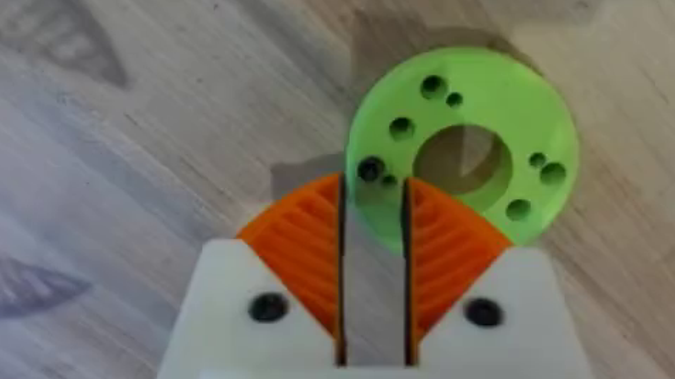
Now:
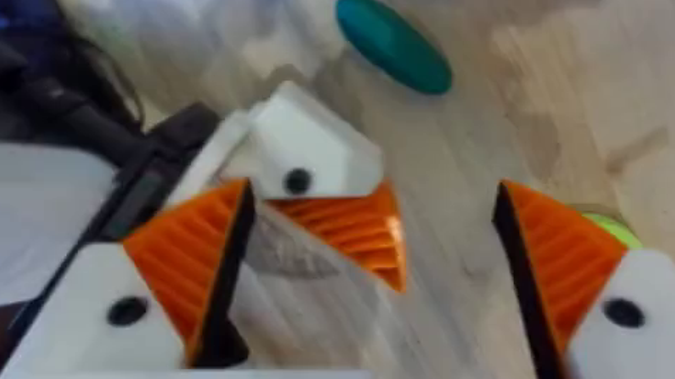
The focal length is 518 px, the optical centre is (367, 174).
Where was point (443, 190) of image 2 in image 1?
[172, 91]
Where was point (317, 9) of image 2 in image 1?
out of view
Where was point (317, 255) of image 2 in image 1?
[36, 267]
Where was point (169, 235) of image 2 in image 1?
on the gripper
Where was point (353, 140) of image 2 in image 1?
moved
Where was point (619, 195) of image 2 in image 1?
[479, 0]
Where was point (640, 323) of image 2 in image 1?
on the gripper
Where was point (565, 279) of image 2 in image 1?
on the gripper
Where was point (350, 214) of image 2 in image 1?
moved
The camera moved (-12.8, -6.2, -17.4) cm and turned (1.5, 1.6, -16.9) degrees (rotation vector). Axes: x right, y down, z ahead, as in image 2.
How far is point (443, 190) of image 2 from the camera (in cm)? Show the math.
Same point in image 1: (172, 91)
Lens distortion: small
Without the rotation = (172, 91) rotated by (-1.5, -1.6, 16.9) degrees = (187, 49)
Shift in x = 187 - 443 = -256 px
Pixels from centre = 187 - 367 = -180 px
Depth = (focal length · move right - pixels from centre · move ahead) / shift = (518 · (-12.8) - (-180) · (-17.4)) / (-256) = (-6630.4 - 3132) / (-256) = -9762.4 / (-256) = 38.1 cm
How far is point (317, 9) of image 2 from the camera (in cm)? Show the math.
Same point in image 1: out of view, so can't triangulate
Estimated depth ≈ 34.4 cm
